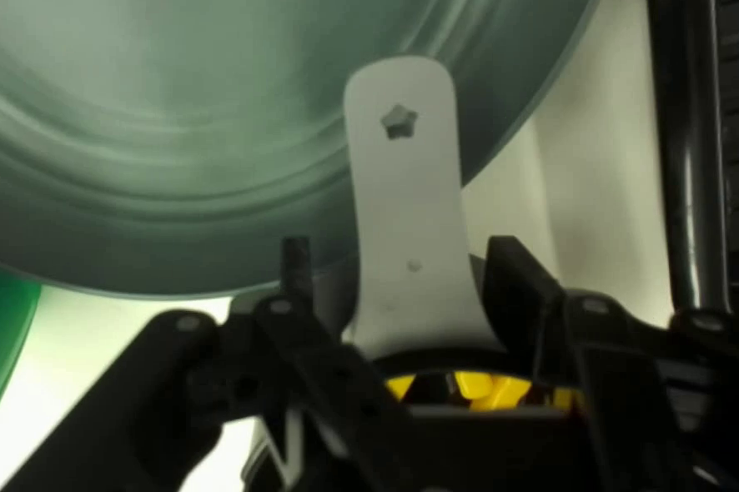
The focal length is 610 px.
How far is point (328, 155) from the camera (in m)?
0.208
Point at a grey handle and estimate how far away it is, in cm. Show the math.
Position in the image: (409, 201)
Edges: (374, 63), (424, 348)
Size in pixels = sqrt((424 - 374)**2 + (348 - 63)**2) = 289 px
Real size ~ 6.9 cm
Distance from the camera = focal length * real size / size in pixels = 610 * 6.9 / 289 = 14.6 cm
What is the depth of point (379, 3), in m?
0.190
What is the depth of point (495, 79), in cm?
17.3
